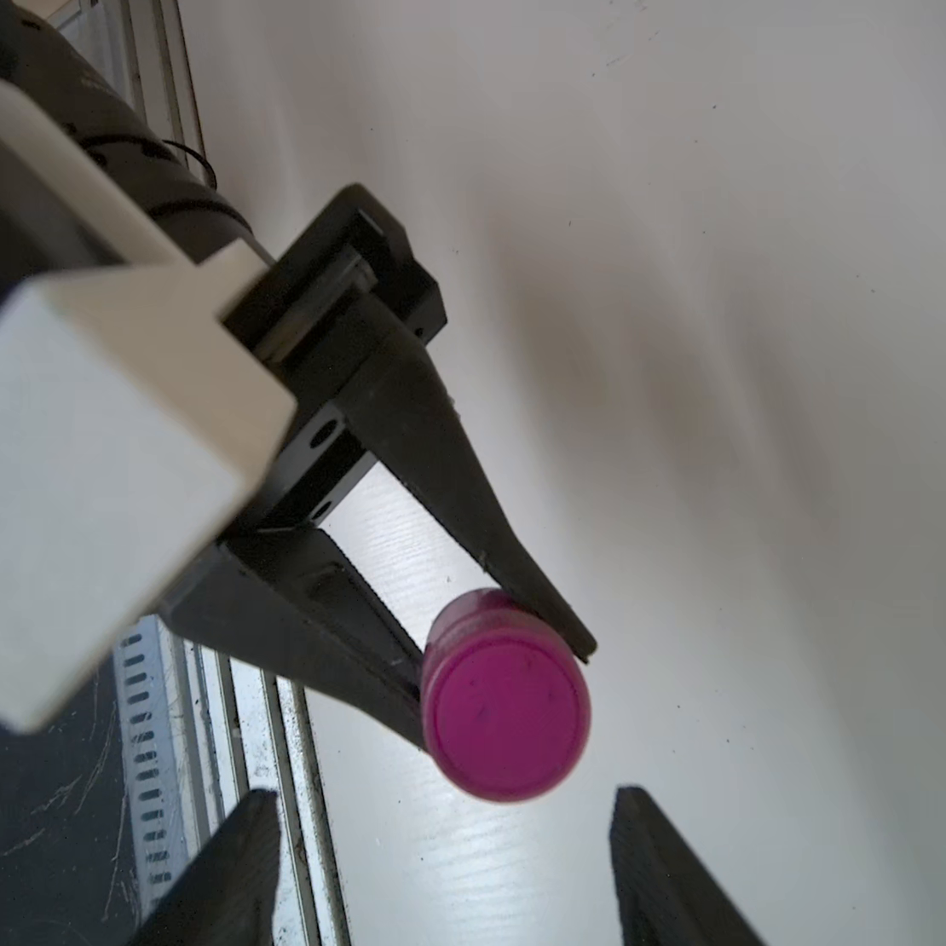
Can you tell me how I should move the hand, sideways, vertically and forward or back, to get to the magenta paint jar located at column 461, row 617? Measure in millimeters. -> 5 millimeters to the right, 9 millimeters up and 42 millimeters forward from the fingertips.
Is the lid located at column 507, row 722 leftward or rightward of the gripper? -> That's right.
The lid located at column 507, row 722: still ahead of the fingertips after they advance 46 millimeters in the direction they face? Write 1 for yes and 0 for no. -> 0
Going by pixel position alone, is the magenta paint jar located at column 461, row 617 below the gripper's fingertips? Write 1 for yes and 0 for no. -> 0.
